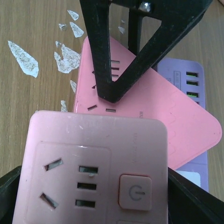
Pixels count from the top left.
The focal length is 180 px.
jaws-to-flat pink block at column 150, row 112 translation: 4.6 centimeters right, 1.0 centimeters up, 5.6 centimeters forward
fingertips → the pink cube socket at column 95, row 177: 2.5 centimeters
